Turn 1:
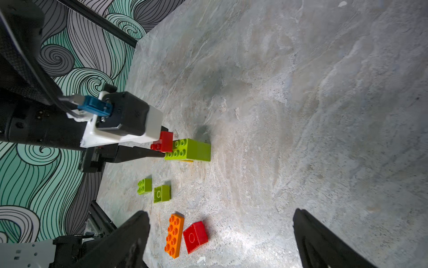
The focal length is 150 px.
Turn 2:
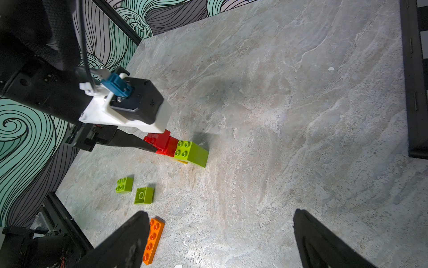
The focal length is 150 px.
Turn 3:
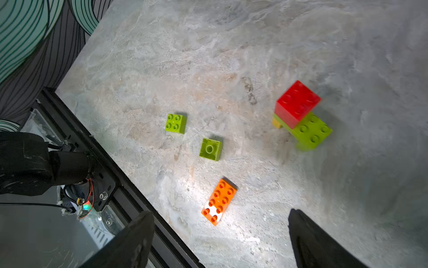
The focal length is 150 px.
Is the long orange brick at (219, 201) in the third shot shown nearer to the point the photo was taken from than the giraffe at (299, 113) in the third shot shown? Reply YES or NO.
NO.
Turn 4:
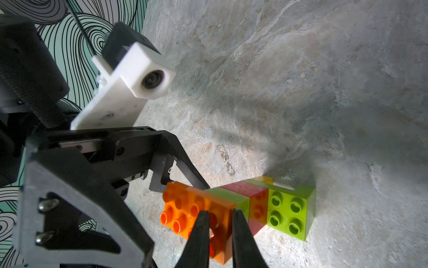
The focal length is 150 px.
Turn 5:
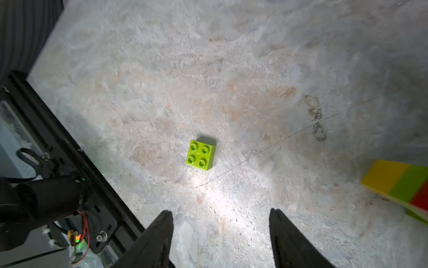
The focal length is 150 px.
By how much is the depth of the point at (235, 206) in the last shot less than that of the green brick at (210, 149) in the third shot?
59 millimetres.
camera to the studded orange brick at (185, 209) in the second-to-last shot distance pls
109 millimetres.
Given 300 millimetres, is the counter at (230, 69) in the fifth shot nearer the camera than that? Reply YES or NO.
YES.
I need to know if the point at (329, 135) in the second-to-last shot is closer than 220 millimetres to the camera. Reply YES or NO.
YES.
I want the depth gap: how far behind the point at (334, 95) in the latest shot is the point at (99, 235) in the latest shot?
52 millimetres.
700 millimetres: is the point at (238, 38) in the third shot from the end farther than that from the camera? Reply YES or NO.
NO.
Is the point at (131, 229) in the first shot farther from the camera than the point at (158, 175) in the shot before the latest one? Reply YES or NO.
NO.
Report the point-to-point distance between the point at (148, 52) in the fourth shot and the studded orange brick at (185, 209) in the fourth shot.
104 millimetres.
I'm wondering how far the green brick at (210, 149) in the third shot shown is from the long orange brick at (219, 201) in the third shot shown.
80 millimetres.
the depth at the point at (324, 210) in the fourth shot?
158 millimetres.
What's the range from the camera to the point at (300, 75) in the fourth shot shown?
183 millimetres.
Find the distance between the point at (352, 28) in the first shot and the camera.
179 millimetres.
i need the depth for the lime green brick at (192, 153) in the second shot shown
266 millimetres.
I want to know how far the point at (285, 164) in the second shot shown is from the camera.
231 millimetres.
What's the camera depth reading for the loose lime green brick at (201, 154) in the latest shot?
198 millimetres.
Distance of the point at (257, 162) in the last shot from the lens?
198 millimetres.
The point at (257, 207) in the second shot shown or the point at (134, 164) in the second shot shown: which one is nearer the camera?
The point at (257, 207) in the second shot shown.
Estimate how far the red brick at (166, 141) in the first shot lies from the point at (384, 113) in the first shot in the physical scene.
275 millimetres.
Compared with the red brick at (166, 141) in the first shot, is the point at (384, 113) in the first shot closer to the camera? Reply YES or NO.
YES.
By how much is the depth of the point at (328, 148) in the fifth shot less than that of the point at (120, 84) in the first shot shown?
563 millimetres.
